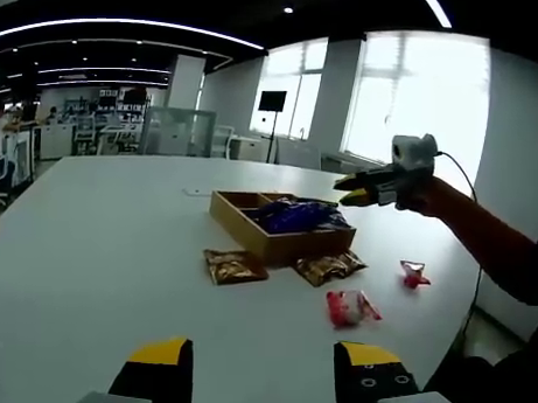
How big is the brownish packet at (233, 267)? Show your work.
True span ≈ 7.2 cm
Edge pixels: (209, 267), (263, 267)
Apparent span = 263 − 209 = 54 px
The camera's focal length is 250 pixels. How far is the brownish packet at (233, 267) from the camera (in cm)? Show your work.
Distance = focal length × true span ÷ apparent span = 250 × 7.2 ÷ 54 = 33.3 cm
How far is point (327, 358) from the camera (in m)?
0.20
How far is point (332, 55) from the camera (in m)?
2.72
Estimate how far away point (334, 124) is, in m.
2.88
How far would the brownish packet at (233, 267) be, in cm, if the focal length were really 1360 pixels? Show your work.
Distance = focal length × true span ÷ apparent span = 1360 × 7.2 ÷ 54 = 181.3 cm
